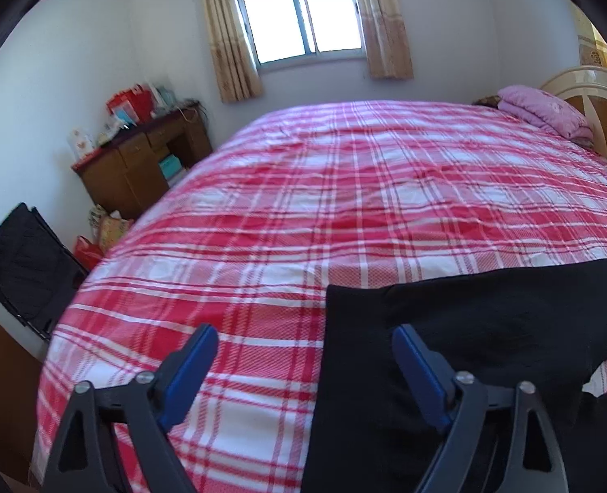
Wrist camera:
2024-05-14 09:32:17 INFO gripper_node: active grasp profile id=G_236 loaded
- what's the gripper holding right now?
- Nothing, the fingers are open and empty.
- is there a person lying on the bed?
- No, nobody's on it.
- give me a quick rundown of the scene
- It's a bedroom with a large bed under a red and white plaid cover, with dark fabric spread out on the near right part. A wooden desk with stuff on it stands by the left wall, and there's a window with beige curtains at the back. Two gripper fingers with blue pads are in the foreground.
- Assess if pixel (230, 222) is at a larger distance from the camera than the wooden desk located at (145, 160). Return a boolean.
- False
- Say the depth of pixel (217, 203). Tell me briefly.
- Looks like 396 mm.
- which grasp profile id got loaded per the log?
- G_236
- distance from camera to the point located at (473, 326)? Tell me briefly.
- 170 mm.
